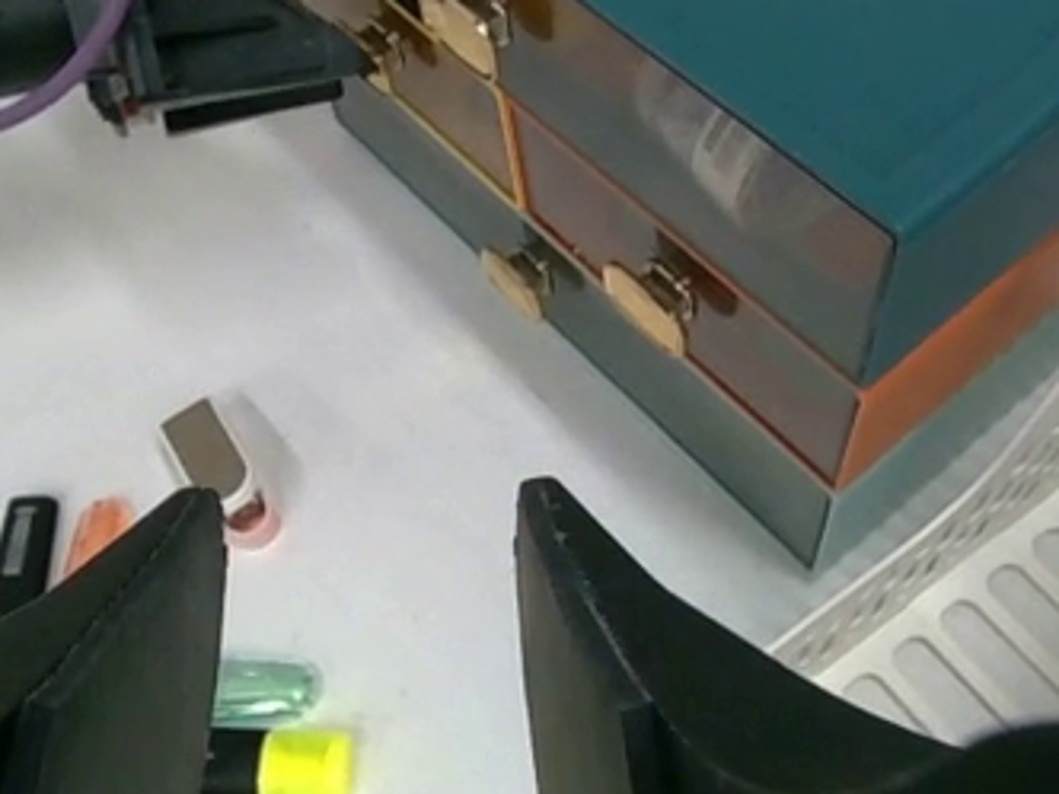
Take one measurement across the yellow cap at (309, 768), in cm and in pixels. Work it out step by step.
Real size ~ 3.5 cm
Edge pixels: (259, 768), (352, 768)
Apparent size = 352 - 259 = 93 px
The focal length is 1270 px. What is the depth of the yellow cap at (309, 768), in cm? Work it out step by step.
Depth = focal length * real size / apparent size = 1270 * 3.5 / 93 = 47.8 cm
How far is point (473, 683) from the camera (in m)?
0.49
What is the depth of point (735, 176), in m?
0.35
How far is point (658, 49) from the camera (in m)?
0.34
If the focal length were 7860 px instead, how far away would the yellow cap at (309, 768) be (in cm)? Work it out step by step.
Depth = focal length * real size / apparent size = 7860 * 3.5 / 93 = 295.8 cm
